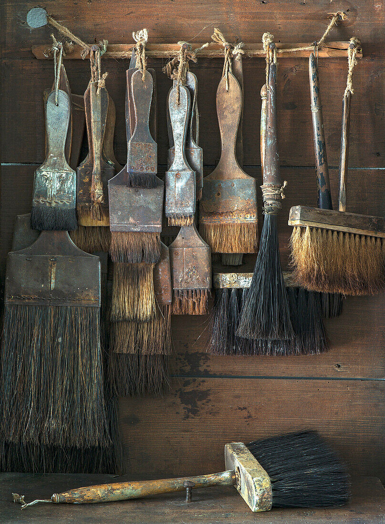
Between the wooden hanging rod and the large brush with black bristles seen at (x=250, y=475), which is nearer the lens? large brush with black bristles
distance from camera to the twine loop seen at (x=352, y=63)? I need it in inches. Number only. 43.6
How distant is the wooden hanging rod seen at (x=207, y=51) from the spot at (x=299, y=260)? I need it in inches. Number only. 13.3
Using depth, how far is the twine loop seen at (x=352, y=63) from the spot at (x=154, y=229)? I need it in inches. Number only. 14.6
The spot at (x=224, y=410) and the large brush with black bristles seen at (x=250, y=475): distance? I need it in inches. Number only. 6.7
